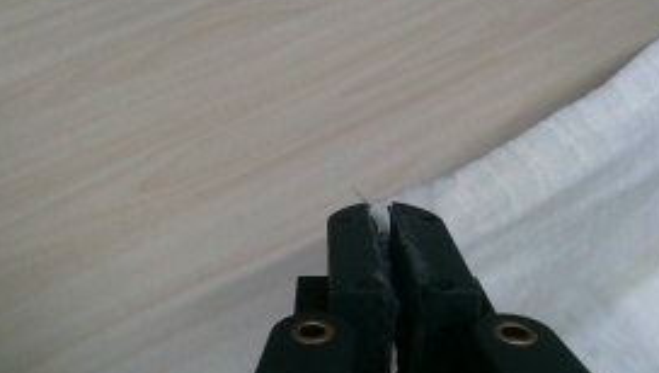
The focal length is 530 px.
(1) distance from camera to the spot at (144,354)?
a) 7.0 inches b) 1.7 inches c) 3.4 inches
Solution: a
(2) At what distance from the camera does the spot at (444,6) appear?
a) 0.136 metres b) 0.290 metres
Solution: b
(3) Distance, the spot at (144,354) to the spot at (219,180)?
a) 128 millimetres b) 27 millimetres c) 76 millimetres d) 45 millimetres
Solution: c
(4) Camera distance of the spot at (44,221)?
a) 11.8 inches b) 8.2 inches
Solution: b
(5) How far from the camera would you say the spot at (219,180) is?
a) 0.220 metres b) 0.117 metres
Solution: a
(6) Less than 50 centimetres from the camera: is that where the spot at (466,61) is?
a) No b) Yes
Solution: b
